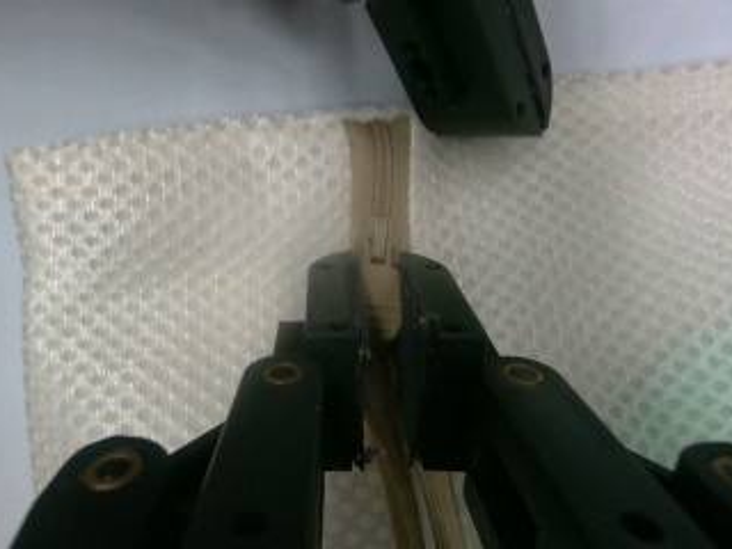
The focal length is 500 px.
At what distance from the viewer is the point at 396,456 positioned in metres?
0.091

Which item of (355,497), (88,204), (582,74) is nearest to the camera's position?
(355,497)

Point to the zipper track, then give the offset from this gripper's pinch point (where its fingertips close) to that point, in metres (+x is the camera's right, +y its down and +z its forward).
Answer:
(378, 154), offset (0.003, -0.032, -0.007)

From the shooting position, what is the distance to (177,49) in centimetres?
12.6

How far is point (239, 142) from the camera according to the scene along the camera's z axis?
11.7cm

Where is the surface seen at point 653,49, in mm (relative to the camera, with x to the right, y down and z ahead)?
(76, -60, 138)

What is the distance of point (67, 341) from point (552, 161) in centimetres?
12.4

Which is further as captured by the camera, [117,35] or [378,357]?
[117,35]

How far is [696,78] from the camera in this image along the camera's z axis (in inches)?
5.21

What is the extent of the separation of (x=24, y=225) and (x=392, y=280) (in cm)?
9.1

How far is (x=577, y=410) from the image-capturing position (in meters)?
0.063

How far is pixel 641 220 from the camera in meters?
0.126

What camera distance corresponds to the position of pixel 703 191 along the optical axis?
12.8 centimetres

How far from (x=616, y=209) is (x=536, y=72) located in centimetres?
4.5

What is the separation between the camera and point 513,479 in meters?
0.059

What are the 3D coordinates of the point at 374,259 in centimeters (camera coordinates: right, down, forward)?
(0.1, -0.3, 9.8)

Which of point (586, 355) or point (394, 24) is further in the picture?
point (586, 355)

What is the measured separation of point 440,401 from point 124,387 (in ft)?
0.241
